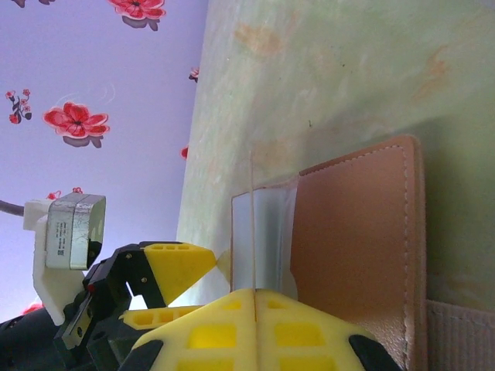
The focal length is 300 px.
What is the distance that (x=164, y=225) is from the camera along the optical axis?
2.225 feet

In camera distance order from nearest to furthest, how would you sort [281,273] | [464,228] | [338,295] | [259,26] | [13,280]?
[464,228], [338,295], [281,273], [259,26], [13,280]

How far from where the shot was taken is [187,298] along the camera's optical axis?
398 mm

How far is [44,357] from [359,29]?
24.3 cm

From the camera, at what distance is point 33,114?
578mm

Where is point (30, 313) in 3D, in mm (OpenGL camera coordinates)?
(-147, -86, -200)

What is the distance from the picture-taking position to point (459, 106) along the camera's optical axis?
7.4 centimetres

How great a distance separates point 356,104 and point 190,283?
0.22 metres

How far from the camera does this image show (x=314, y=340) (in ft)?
0.23

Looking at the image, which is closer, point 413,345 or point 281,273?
point 413,345

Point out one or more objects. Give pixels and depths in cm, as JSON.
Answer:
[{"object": "grey pocket", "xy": [271, 232], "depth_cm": 15.9}, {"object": "thin credit card", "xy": [253, 225], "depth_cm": 17.1}]

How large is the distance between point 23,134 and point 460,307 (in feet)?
2.34

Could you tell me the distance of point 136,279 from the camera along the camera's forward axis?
265mm

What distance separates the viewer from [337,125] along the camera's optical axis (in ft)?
0.41

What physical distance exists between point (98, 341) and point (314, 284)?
0.367ft

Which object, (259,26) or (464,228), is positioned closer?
(464,228)

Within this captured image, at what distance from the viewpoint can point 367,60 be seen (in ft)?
0.36

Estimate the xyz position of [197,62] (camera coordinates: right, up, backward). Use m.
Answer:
(-0.117, 0.276, -0.673)
